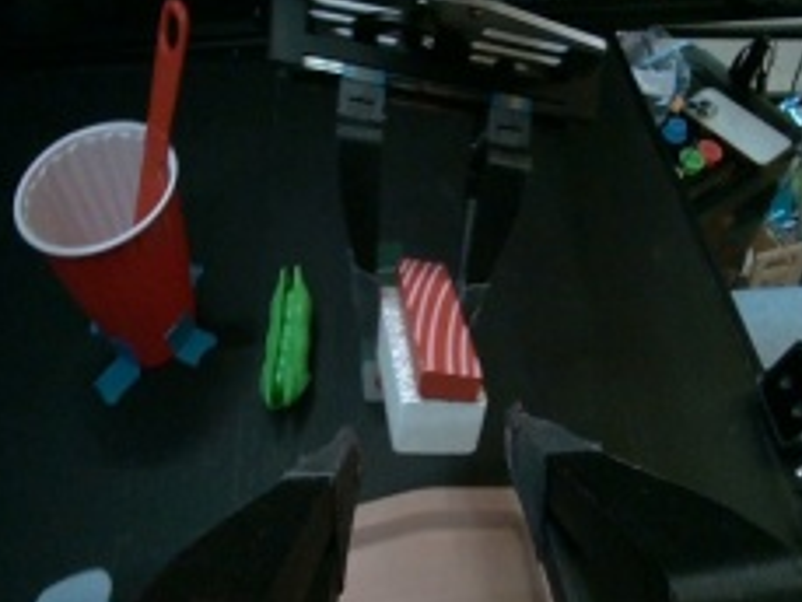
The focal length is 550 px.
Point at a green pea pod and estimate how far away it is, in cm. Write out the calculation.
Pixel: (285, 379)
Opposite edges: (267, 337), (309, 337)
Apparent size = 309 - 267 = 42 px
Real size ≈ 3.1 cm
Depth = focal length × real size / apparent size = 550 × 3.1 / 42 = 40.6 cm
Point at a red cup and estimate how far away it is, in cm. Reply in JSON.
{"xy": [75, 204], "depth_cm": 37.8}
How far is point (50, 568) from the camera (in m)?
0.35
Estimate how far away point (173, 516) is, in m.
0.37
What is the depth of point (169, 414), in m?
0.40
